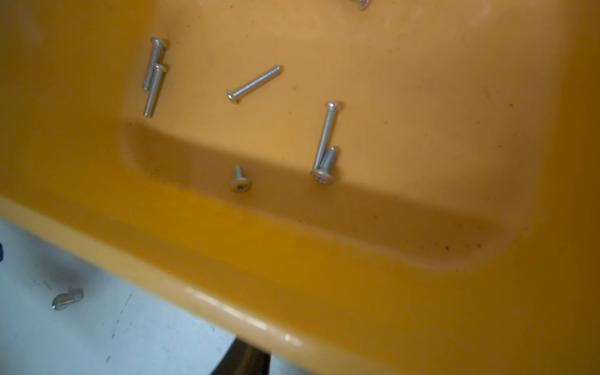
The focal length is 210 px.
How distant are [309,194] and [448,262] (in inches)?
2.59

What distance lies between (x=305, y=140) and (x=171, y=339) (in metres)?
0.124

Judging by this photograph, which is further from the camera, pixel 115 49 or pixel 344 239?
pixel 115 49

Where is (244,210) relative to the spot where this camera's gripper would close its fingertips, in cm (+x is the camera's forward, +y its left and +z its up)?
(1.6, 3.0, 3.9)

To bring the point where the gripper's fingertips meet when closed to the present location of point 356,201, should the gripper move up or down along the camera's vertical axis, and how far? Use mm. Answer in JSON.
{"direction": "up", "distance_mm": 44}

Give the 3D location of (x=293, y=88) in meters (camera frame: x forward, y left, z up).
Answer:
(0.115, 0.003, 0.050)

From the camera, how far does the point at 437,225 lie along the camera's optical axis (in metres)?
0.092

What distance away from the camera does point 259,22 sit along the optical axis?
0.126 m

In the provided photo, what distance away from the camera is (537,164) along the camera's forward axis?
85 millimetres

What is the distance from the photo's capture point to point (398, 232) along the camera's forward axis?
95 mm

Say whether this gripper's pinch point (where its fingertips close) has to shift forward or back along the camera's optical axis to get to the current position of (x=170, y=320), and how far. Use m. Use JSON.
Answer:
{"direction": "forward", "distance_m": 0.021}

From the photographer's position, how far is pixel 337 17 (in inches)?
4.53

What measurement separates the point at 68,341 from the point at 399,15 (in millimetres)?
259

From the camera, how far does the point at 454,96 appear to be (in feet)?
0.318

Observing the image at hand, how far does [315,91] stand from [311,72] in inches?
0.42

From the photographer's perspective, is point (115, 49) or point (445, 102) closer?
point (445, 102)

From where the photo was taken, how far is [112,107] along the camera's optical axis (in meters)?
0.133

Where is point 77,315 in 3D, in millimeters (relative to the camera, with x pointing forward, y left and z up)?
(130, 138, -75)

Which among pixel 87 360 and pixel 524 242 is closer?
pixel 524 242

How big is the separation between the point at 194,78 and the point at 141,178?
0.066 metres

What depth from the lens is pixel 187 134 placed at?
0.127 m

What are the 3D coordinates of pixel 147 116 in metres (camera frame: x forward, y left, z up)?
(0.134, 0.097, 0.042)

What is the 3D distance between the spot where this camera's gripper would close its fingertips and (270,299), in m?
0.049

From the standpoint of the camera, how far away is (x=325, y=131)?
0.106 meters

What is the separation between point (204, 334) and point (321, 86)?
0.137m
